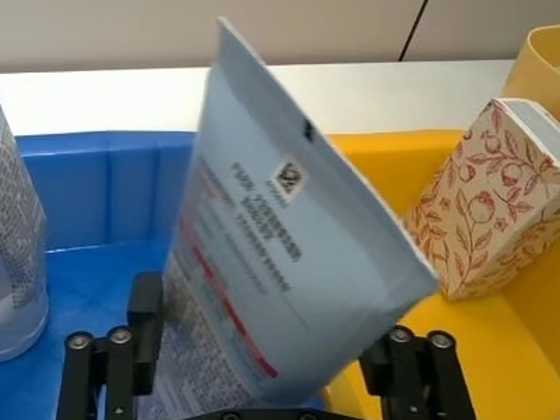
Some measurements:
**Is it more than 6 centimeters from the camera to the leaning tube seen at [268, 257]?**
yes

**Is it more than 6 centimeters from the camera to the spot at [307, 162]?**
yes

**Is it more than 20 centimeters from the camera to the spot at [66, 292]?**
yes

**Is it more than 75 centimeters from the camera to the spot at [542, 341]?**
no

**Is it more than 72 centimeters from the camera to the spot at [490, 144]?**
no

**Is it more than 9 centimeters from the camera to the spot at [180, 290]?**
yes

